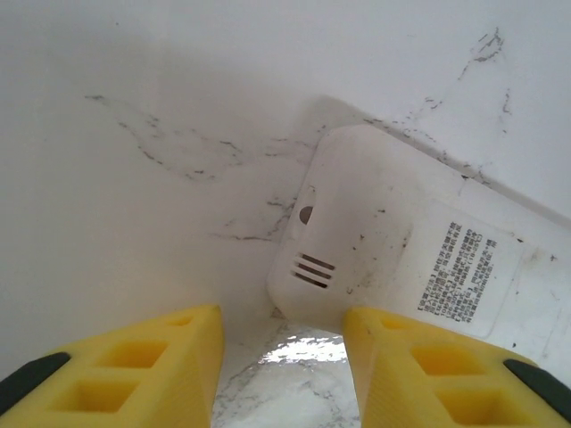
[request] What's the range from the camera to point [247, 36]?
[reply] Point [247, 36] sits about 8.5 cm away.
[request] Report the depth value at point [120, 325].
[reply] Close to 8.4 cm.
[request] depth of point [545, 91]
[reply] Its depth is about 12.2 cm.
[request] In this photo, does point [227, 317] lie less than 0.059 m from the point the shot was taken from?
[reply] no
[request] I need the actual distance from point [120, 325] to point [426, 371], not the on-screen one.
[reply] That's roughly 7.0 cm.
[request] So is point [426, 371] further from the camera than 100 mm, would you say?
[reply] no
